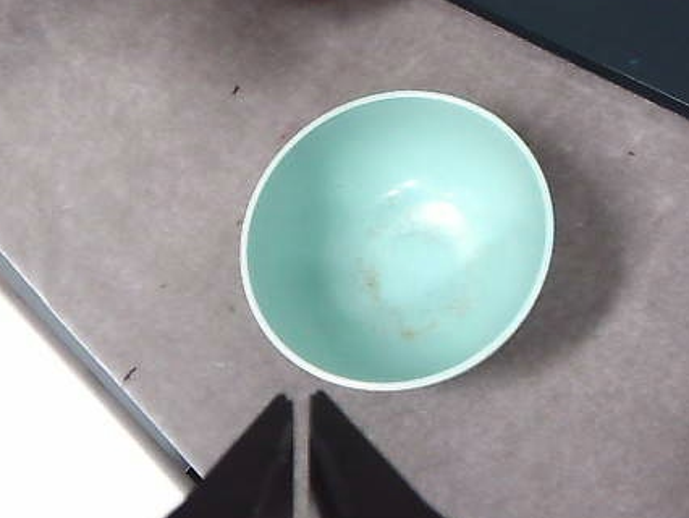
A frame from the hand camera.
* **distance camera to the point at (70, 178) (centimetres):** 40
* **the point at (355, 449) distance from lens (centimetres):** 10
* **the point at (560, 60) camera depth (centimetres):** 34
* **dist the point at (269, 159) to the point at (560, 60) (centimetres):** 15
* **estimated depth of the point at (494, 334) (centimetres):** 27
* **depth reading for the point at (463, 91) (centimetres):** 35
